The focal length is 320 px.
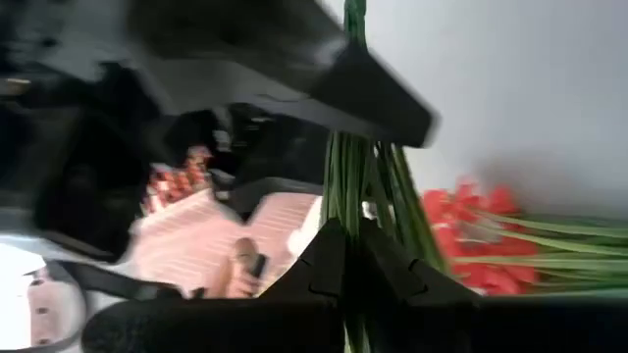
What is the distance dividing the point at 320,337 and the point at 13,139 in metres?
0.11

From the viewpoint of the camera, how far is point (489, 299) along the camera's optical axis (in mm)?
36

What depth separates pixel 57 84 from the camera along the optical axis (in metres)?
0.10

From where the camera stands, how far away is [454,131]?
0.729ft

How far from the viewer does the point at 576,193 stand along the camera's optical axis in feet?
0.56

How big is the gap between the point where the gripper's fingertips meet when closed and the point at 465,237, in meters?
0.13

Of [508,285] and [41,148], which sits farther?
[508,285]

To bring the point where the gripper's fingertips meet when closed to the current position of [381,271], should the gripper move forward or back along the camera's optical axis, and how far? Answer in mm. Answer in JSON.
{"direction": "back", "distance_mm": 40}

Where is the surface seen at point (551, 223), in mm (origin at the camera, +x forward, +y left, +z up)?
(183, -137, -26)

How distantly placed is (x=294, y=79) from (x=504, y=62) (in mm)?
154

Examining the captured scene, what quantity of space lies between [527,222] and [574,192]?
3.0 cm

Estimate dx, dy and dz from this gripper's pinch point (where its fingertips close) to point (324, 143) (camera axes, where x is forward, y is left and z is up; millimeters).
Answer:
(15, 8, 32)

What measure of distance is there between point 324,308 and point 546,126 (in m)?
0.19

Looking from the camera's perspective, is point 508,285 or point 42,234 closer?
point 42,234

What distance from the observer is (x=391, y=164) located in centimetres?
10.9

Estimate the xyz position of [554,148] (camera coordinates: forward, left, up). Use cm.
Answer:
(17.2, -13.0, 1.7)

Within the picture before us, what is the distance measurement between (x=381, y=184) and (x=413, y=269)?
4.3 cm

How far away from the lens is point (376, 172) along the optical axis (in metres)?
0.11

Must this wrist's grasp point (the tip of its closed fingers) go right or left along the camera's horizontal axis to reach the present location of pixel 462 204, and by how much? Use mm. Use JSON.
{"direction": "right", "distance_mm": 87}

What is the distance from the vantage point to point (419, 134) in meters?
0.09

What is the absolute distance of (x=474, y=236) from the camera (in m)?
0.20

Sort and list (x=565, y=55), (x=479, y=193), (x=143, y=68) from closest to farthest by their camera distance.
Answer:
1. (x=143, y=68)
2. (x=565, y=55)
3. (x=479, y=193)

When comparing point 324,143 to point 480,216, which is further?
point 480,216

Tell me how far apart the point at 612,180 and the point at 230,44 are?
18.8cm

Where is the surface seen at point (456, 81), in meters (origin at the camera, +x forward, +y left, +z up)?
(0.207, -0.090, 0.064)

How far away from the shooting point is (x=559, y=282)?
176 millimetres

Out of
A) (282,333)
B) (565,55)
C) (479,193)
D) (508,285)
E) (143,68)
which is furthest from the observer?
(479,193)
